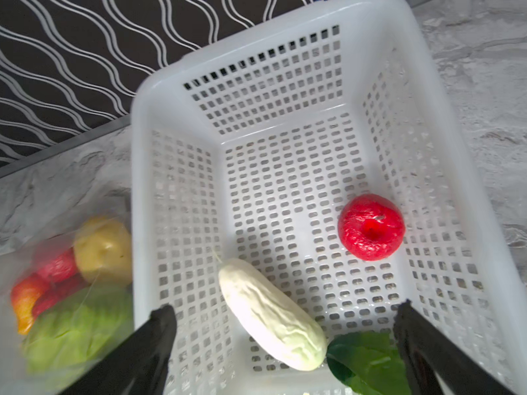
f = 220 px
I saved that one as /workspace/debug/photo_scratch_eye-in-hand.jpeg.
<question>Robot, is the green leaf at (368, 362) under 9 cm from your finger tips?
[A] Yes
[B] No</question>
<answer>[B]</answer>
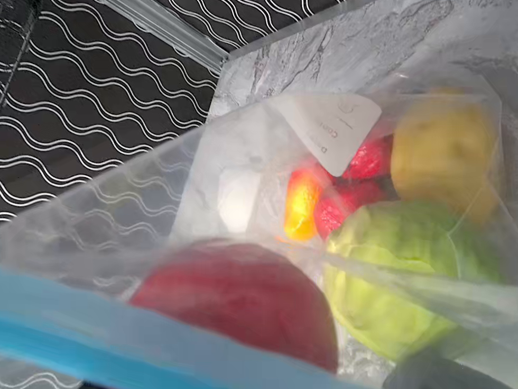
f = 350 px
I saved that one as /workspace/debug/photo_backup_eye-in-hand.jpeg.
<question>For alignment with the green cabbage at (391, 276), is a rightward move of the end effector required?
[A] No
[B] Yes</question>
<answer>[B]</answer>
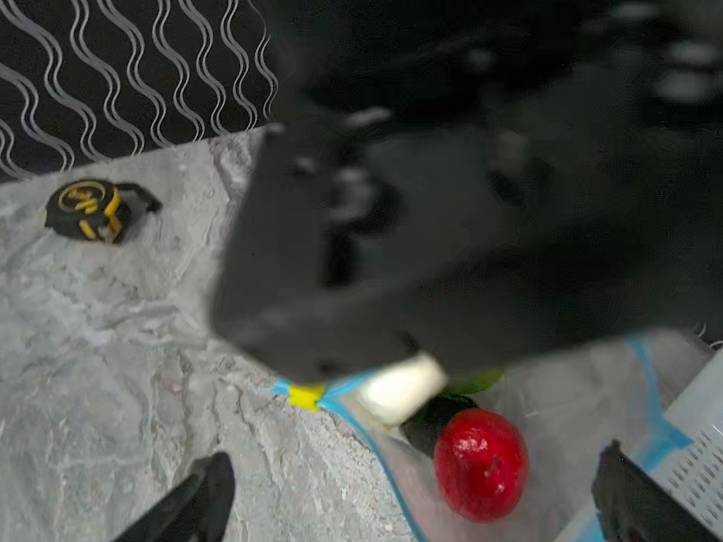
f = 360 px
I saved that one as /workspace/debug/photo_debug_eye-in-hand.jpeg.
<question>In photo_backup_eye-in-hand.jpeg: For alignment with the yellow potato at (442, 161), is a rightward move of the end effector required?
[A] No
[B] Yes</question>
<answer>[B]</answer>
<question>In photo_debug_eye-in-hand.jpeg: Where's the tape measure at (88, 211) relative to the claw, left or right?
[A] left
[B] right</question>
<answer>[A]</answer>
